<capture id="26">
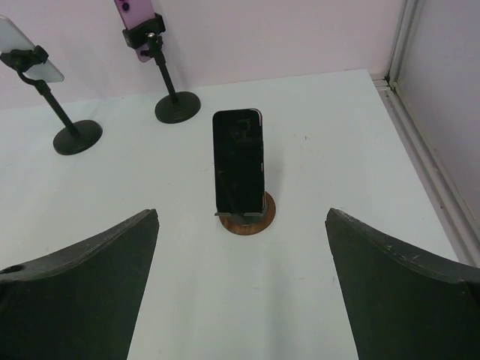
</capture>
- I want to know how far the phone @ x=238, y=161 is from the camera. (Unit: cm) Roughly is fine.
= 41
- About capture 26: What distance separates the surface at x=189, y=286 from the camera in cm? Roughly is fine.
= 41
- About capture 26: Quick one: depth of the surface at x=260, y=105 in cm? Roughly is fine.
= 66
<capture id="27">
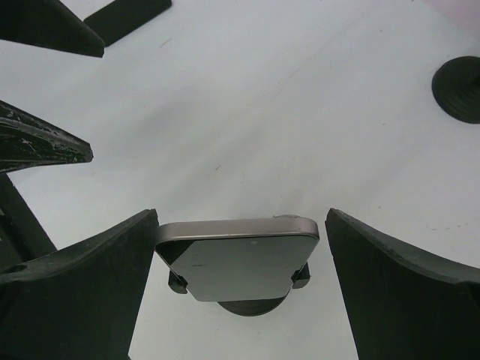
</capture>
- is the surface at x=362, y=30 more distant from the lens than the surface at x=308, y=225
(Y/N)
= Y.
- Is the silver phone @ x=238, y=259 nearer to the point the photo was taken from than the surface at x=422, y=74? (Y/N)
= Y.
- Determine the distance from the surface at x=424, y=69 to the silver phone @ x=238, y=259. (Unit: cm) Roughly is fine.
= 48
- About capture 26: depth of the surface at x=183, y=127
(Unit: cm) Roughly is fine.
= 65
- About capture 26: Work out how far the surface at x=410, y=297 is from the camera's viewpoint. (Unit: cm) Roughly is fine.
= 7
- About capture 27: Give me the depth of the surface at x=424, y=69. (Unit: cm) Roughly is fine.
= 46
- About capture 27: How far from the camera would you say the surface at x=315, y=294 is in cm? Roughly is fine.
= 37
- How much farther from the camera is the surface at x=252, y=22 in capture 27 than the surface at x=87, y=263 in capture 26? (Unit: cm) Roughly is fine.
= 41
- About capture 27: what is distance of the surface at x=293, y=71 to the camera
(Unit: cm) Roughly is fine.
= 46
